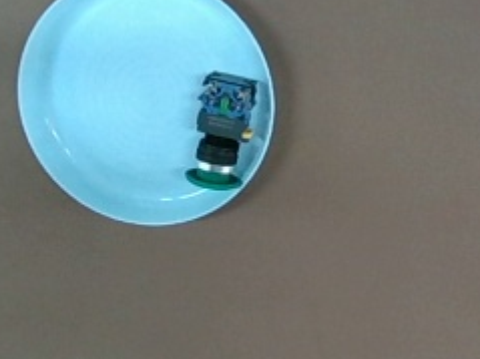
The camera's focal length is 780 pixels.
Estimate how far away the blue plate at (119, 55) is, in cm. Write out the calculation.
Actual size ≈ 17.9 cm
Edges: (60, 184), (232, 12)
Apparent size = sqrt((232 - 60)^2 + (184 - 12)^2) = 243 px
Distance = focal length * actual size / apparent size = 780 * 17.9 / 243 = 57.5 cm
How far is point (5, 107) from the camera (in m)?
0.574
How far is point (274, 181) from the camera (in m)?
0.570
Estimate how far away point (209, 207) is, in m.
0.557
